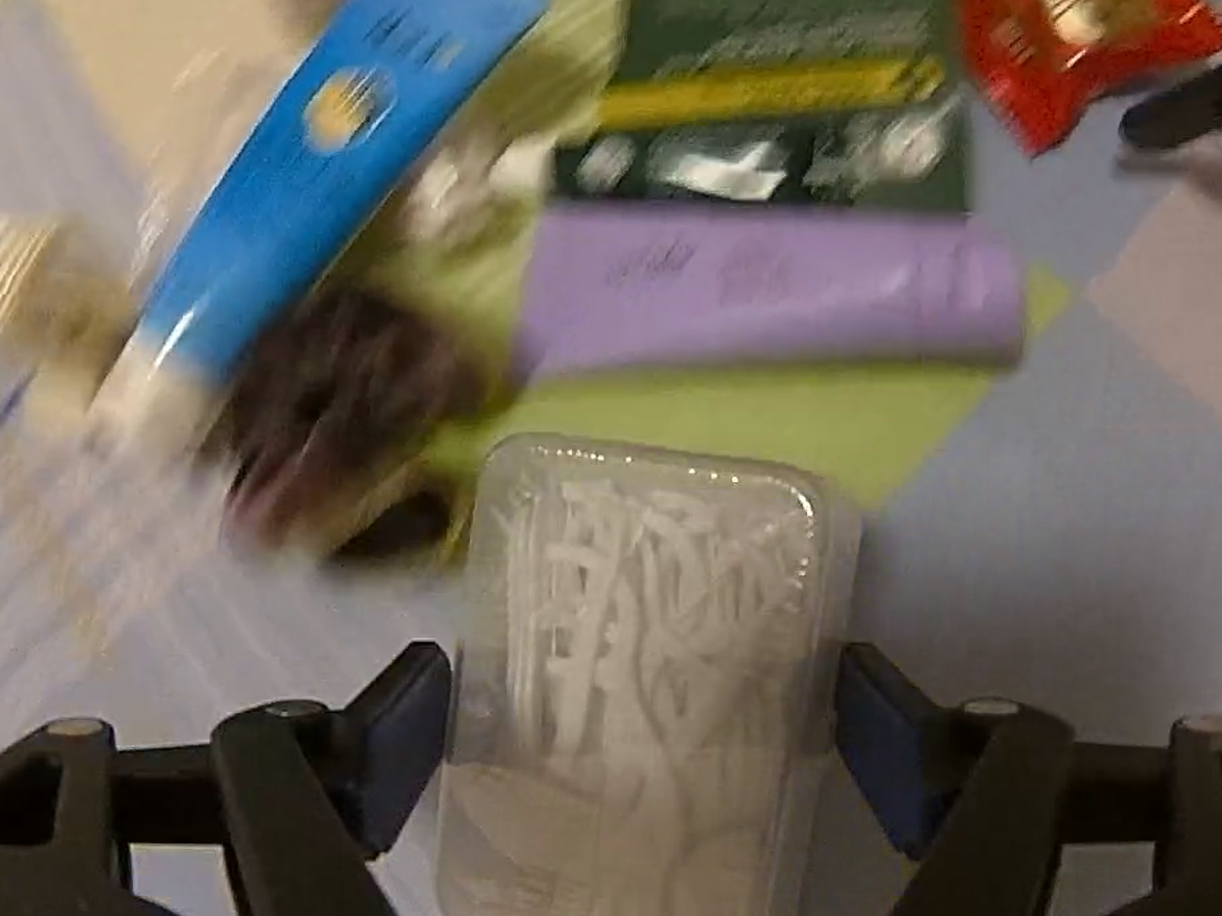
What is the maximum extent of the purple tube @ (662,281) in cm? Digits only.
10.8
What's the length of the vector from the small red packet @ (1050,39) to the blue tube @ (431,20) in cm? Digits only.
15.5
